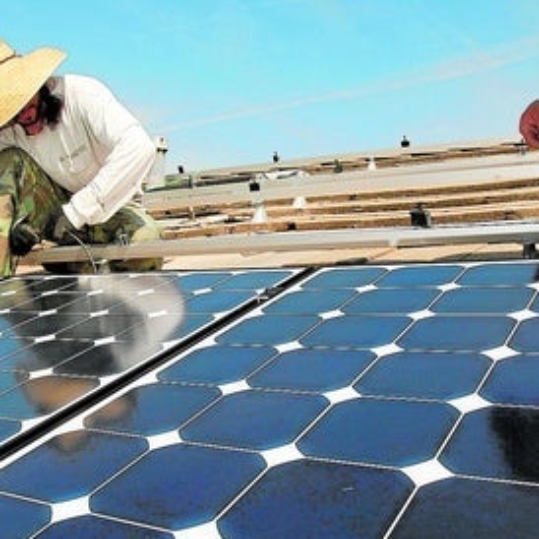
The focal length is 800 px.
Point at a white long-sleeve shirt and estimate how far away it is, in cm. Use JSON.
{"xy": [83, 150], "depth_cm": 239.3}
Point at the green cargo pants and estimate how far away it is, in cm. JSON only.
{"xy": [42, 215], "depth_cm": 251.4}
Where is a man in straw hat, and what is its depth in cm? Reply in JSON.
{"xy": [46, 160], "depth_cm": 244.8}
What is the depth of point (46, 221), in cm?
252.3
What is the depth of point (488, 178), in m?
2.80
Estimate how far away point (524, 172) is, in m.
2.70
